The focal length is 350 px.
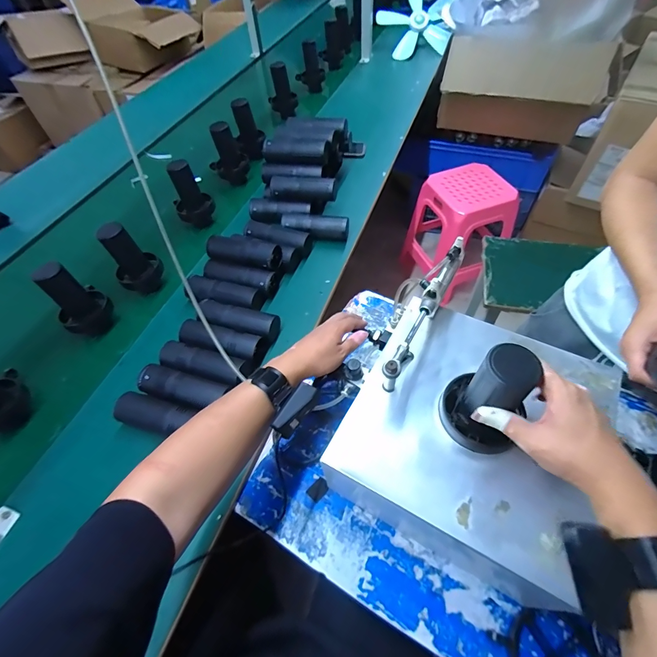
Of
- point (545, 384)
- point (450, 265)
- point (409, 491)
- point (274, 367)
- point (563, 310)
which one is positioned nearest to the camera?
point (545, 384)

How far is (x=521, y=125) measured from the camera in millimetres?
1487

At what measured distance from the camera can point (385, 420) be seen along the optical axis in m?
0.464

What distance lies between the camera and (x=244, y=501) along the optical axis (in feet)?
1.835

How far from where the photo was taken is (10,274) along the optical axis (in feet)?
2.980

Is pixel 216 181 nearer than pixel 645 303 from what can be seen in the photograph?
No

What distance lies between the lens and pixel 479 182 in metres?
1.463

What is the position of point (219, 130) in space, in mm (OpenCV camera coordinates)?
(-297, -540, 966)

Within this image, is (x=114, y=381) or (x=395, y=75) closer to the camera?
(x=114, y=381)

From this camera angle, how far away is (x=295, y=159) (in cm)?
89.2

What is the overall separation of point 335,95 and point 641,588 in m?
1.646

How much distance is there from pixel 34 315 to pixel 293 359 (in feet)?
2.953

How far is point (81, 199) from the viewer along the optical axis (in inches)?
41.36

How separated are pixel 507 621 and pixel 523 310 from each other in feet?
2.006

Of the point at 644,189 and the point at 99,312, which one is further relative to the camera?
the point at 99,312

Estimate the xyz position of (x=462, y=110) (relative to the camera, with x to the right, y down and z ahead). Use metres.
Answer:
(0.585, -0.948, 1.541)

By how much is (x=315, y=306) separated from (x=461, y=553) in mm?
506

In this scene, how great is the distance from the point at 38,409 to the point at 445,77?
5.636 feet

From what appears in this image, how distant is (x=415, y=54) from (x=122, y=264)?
5.394 feet

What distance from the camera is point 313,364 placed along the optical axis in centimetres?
50.6

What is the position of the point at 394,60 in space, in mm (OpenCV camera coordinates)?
(305, -1237, 1633)

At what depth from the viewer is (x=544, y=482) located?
1.316 feet

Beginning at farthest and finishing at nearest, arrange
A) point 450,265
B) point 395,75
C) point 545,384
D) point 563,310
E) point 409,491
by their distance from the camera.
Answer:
point 395,75 → point 563,310 → point 450,265 → point 409,491 → point 545,384
